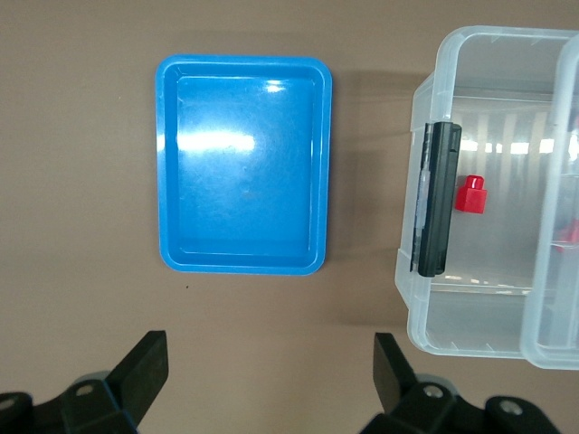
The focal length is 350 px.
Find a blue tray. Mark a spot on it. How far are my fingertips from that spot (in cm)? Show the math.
Where the fingertips would meet: pixel (270, 353), depth: about 16.4 cm
Blue tray: pixel (244, 121), depth: about 55.4 cm
Forward = object depth - fingertip depth = 55.4 - 16.4 = 39.0 cm
Right of the fingertips: about -6.5 cm
Down from the fingertips: about -21.9 cm
Distance = sqrt(forward^2 + right^2 + down^2) = sqrt(39.0^2 + (-6.5)^2 + (-21.9)^2) = 45.2 cm
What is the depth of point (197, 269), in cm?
56.8
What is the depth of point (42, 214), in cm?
58.0
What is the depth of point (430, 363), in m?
0.620
